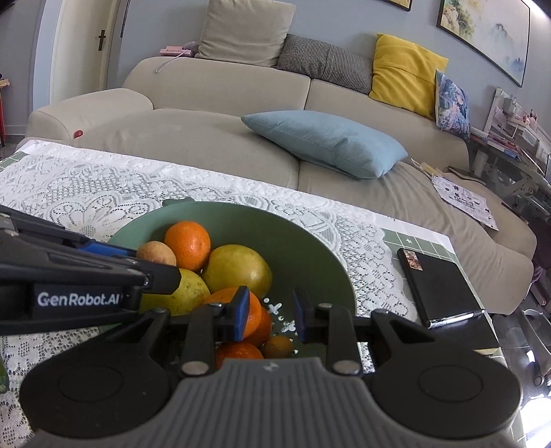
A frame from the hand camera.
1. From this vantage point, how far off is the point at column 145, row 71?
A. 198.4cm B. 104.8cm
B
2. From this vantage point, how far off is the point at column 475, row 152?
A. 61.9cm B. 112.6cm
B
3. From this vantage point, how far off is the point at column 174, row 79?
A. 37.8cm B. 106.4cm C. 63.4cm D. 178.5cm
B
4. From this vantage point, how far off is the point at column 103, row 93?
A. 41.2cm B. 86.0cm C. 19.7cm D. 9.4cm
B
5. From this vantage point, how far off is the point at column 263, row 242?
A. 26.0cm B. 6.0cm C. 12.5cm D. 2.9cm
A
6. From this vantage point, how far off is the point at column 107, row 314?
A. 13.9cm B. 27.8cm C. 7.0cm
C
